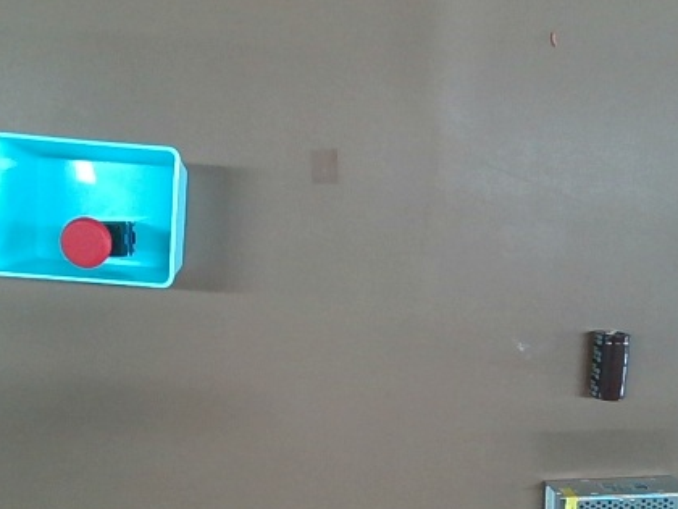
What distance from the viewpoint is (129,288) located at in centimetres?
56.0

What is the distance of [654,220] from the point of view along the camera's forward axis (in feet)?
1.910

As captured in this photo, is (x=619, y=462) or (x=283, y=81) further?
(x=619, y=462)

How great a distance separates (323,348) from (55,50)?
34.7 centimetres

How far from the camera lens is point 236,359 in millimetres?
569

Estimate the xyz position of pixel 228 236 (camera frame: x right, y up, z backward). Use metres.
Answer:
(-0.099, 0.015, -0.562)

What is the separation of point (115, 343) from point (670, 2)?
58.3 centimetres

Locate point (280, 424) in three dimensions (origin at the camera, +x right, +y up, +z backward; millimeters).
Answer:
(-55, -159, -574)

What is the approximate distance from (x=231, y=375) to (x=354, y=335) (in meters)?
0.119

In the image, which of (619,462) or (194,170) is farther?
(619,462)

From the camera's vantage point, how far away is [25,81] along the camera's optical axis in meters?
0.546

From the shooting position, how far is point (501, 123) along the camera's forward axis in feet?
1.868

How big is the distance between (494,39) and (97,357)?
1.491ft

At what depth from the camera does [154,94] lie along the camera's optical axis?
21.74 inches

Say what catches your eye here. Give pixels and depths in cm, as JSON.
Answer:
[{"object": "red button", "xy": [86, 243], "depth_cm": 47.9}]

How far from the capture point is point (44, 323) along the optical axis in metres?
0.557

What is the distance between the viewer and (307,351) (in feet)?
1.876
